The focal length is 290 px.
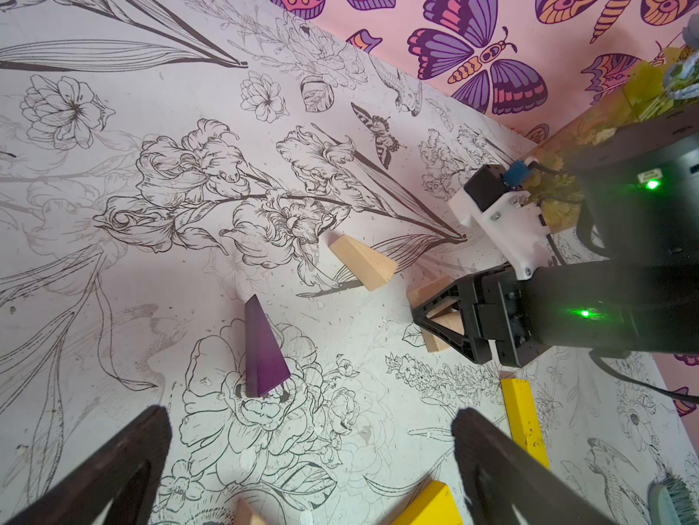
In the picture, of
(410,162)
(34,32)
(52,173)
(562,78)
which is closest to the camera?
(52,173)

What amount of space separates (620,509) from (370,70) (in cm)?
62.2

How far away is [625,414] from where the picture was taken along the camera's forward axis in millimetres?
492

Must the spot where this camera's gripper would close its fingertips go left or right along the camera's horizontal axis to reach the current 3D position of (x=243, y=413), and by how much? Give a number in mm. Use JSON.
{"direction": "left", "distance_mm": 63}

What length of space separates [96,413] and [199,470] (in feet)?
0.23

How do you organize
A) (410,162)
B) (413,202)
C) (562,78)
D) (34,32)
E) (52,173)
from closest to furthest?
(52,173) < (34,32) < (413,202) < (410,162) < (562,78)

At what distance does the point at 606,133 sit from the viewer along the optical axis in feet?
1.55

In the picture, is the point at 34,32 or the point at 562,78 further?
the point at 562,78

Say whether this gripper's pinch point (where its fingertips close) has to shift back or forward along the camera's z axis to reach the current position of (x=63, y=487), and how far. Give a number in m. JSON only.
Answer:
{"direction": "back", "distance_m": 0.038}

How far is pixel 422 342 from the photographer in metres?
0.32

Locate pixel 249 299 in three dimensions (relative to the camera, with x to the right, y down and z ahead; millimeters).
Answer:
(-82, 27, 229)

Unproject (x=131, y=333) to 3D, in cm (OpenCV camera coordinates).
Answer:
(-14.3, 4.4, 17.7)

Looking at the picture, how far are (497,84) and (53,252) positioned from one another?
706 millimetres

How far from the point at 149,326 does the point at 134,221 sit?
0.245 ft

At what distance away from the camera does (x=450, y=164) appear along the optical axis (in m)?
0.48

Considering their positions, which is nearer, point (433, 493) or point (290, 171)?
point (433, 493)

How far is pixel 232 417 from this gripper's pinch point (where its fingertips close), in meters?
0.13

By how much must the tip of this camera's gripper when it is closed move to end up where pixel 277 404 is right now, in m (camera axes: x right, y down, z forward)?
(-0.043, 0.049, 0.119)

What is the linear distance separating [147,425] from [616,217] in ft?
0.76

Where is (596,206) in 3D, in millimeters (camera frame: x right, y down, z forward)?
(136, -30, 183)

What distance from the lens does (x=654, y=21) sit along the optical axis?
0.54m

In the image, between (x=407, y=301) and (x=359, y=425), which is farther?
(x=407, y=301)

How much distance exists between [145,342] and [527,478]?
205 millimetres

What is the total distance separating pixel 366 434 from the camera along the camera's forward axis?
24.7 cm

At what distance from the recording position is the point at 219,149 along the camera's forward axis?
259mm

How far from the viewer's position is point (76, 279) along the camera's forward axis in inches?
6.66

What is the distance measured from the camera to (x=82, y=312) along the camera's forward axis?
165 millimetres
